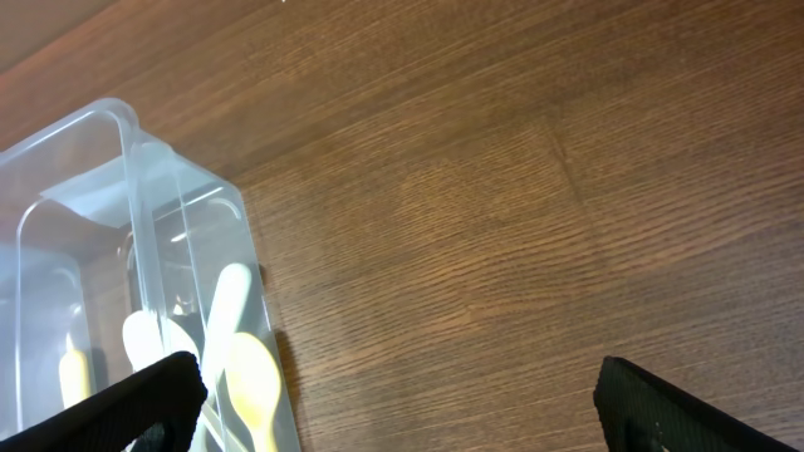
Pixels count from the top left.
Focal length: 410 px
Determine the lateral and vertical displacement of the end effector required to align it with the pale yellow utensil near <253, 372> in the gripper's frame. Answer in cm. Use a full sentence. It's 8.5 centimetres to the left and 10.4 centimetres down in the gripper's frame.
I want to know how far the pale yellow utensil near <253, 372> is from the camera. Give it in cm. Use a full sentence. Seen from the camera, the pale yellow utensil near <253, 372> lies at a depth of 23.5 centimetres.
